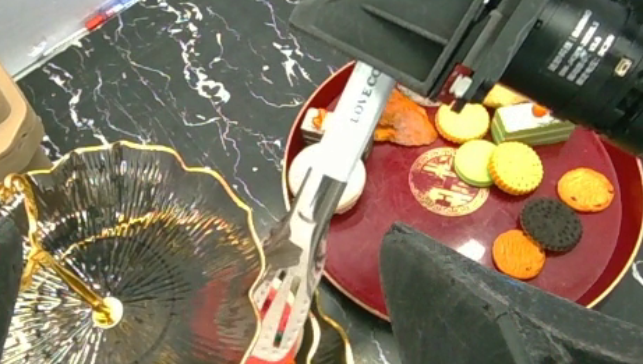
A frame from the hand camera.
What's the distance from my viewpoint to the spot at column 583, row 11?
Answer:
28.5cm
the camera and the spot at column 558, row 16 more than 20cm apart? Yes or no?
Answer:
yes
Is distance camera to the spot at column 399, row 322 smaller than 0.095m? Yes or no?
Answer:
no
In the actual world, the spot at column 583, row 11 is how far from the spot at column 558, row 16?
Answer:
1.1cm
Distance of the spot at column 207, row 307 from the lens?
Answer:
28.1cm
